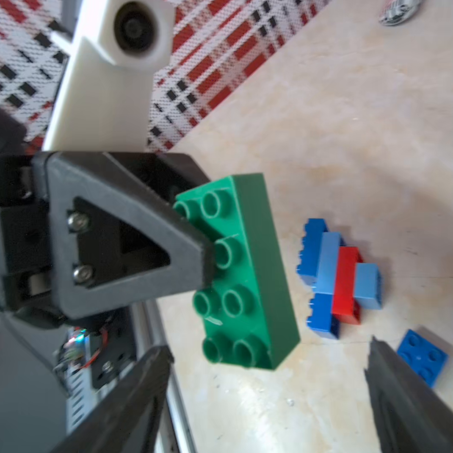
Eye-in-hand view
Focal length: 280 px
(1) After a left-right mirror of this image, would the blue square brick @ 426,359 sit in the right or left half?
Solution: left
(2) If the image were flipped only top to bottom, which side of the green brick @ 243,308 would the blue square brick @ 426,359 be on, right or left?
Solution: right
